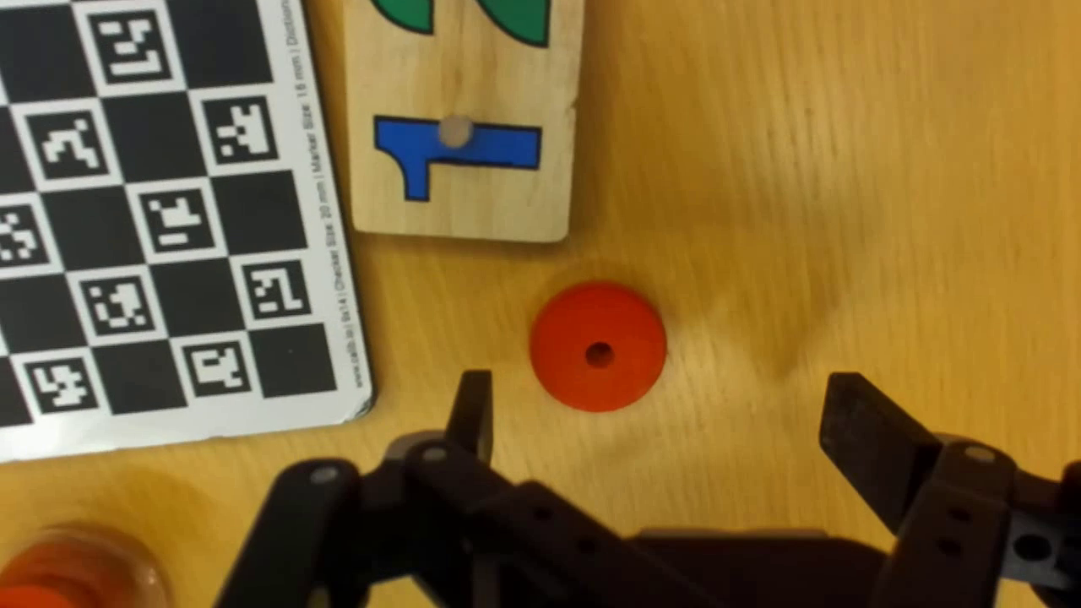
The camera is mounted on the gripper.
Measured point to point, the checkered board seen at (181, 339) and the red-orange disc seen at (598, 343) are 4 inches apart.
Checking the red-orange disc seen at (598, 343) against the wooden peg board seen at (475, 60), the one with less depth is the wooden peg board.
From the viewpoint of this photo, the checkered board seen at (181, 339) is 6 inches away.
